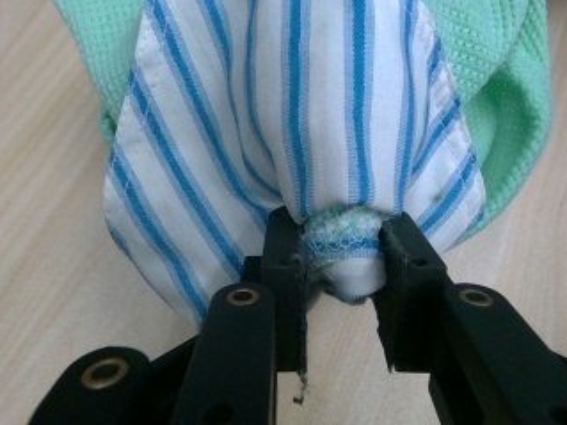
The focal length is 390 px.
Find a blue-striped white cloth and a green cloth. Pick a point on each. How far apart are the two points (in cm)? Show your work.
Blue-striped white cloth: pixel (292, 109), depth ≈ 8.1 cm
Green cloth: pixel (491, 29), depth ≈ 9.7 cm
Difference across the image ≈ 5.6 cm
Depth difference = 9.7 - 8.1 = 1.6 cm
Distance = √(difference across the image² + depth difference²) = √(5.6² + 1.6²) = 5.8 cm
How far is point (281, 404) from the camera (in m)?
0.148
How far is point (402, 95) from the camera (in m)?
0.083
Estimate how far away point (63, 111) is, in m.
0.172
